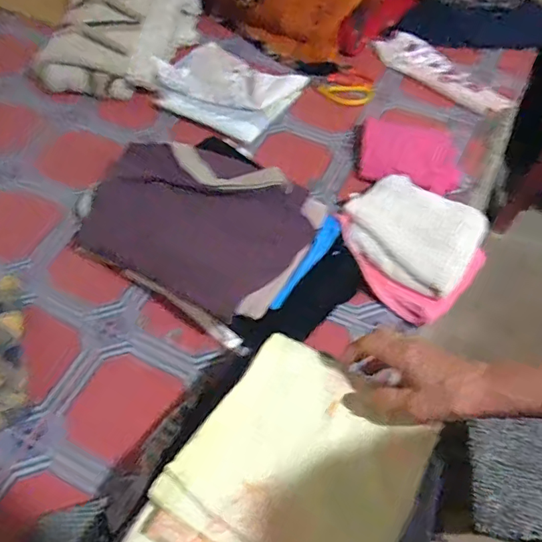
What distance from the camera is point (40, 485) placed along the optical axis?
0.56 m

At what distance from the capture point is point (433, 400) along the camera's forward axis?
0.41m

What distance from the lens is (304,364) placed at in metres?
0.51

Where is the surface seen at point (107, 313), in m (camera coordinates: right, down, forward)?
(-0.233, 0.060, 0.688)

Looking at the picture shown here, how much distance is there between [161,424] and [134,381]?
77 millimetres

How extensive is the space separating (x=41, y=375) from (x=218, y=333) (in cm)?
28.6

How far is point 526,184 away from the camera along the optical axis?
5.197 ft

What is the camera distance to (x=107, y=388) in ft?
2.08

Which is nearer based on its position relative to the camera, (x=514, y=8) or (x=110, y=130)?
(x=110, y=130)

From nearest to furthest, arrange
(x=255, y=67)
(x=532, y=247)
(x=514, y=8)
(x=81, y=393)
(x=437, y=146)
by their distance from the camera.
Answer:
(x=81, y=393), (x=437, y=146), (x=255, y=67), (x=514, y=8), (x=532, y=247)

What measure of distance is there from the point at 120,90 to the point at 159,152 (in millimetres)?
301

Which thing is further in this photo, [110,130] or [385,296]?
[110,130]

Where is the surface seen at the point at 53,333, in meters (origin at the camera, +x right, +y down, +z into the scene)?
(-0.334, 0.096, 0.745)

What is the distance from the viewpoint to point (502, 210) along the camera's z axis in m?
1.63

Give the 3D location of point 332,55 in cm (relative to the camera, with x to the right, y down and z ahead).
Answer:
(13.1, -45.5, 102.4)

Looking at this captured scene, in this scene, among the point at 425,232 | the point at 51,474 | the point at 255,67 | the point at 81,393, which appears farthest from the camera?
the point at 255,67

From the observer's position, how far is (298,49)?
1.08 m

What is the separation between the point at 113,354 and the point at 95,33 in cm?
66.2

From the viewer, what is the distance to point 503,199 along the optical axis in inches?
63.98

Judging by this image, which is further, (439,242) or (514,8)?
(514,8)

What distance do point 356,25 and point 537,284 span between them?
99.9 centimetres

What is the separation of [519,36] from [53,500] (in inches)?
53.17

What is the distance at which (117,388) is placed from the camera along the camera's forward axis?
2.073ft
